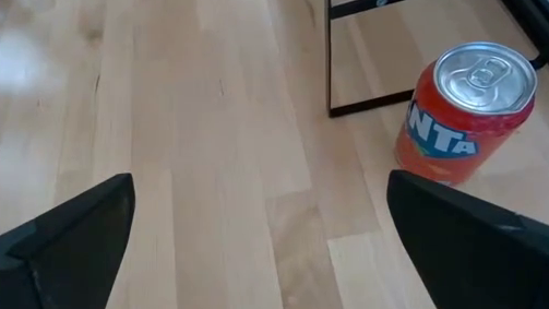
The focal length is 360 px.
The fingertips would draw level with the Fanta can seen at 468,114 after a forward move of 0.108 m.
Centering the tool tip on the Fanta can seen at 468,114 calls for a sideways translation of 0.135 m to the right.
